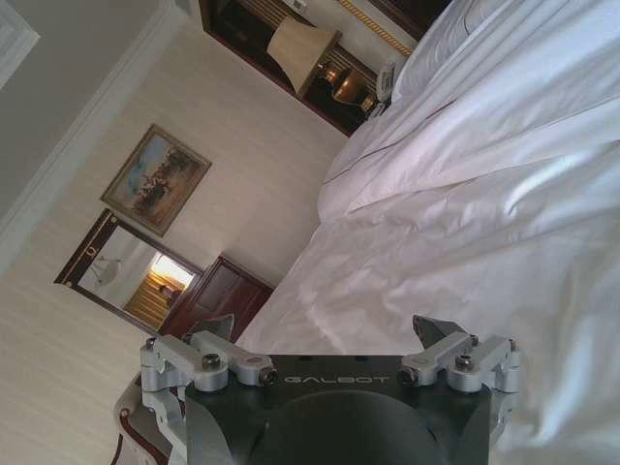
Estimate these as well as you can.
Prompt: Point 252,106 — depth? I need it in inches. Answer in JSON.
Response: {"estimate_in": 136.4}

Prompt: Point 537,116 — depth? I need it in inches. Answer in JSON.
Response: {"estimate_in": 17.6}

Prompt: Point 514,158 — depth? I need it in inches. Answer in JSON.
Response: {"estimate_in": 19.6}

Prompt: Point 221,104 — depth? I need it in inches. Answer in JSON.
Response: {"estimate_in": 134.6}

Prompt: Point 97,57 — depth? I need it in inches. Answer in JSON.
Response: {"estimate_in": 114.2}

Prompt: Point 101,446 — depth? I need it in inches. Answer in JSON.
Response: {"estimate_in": 128.1}

